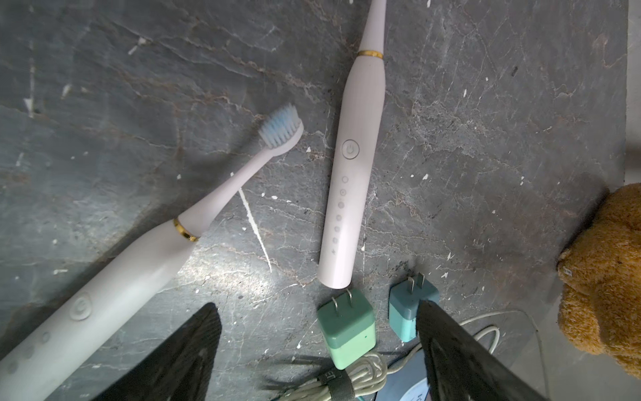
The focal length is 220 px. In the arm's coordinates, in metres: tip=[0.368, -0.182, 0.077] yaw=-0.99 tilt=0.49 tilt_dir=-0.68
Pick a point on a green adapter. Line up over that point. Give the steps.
Green adapter: pixel (346, 316)
Where the gripper would land: (276, 244)
Gap right in the image ~ 0.046 m
Gap up in the image ~ -0.061 m
Image right, in the arm's axes = (cos(yaw), sin(yaw)) = (cos(-0.99), sin(-0.99)) = (0.549, -0.836)
Image up, in the arm's axes = (-sin(yaw), cos(yaw)) = (0.836, 0.549)
Move = gap right * image right + gap up * image up = 0.046 * (0.549, -0.836) + (-0.061) * (0.836, 0.549) = (-0.026, -0.072) m
Goal = tip + move = (0.368, -0.182) + (-0.026, -0.072) = (0.342, -0.254) m
Length of the move = sqrt((-0.026)**2 + (-0.072)**2) = 0.077 m
Lined up already (within 0.02 m)? 0.077 >= 0.02, so no
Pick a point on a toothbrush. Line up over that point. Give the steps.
Toothbrush: pixel (112, 309)
Where the gripper would land: (276, 244)
Gap right in the image ~ -0.079 m
Gap up in the image ~ 0.002 m
Image right, in the arm's axes = (cos(yaw), sin(yaw)) = (cos(-0.99), sin(-0.99)) = (0.549, -0.836)
Image up, in the arm's axes = (-sin(yaw), cos(yaw)) = (0.836, 0.549)
Move = gap right * image right + gap up * image up = -0.079 * (0.549, -0.836) + 0.002 * (0.836, 0.549) = (-0.042, 0.067) m
Goal = tip + move = (0.368, -0.182) + (-0.042, 0.067) = (0.326, -0.115) m
Length of the move = sqrt((-0.042)**2 + 0.067**2) = 0.079 m
Lined up already (within 0.02 m)? 0.079 >= 0.02, so no
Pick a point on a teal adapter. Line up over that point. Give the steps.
Teal adapter: pixel (415, 290)
Where the gripper would land: (276, 244)
Gap right in the image ~ 0.125 m
Gap up in the image ~ -0.071 m
Image right, in the arm's axes = (cos(yaw), sin(yaw)) = (cos(-0.99), sin(-0.99)) = (0.549, -0.836)
Image up, in the arm's axes = (-sin(yaw), cos(yaw)) = (0.836, 0.549)
Move = gap right * image right + gap up * image up = 0.125 * (0.549, -0.836) + (-0.071) * (0.836, 0.549) = (0.009, -0.143) m
Goal = tip + move = (0.368, -0.182) + (0.009, -0.143) = (0.377, -0.325) m
Length of the move = sqrt(0.009**2 + (-0.143)**2) = 0.143 m
Lined up already (within 0.02 m)? 0.143 >= 0.02, so no
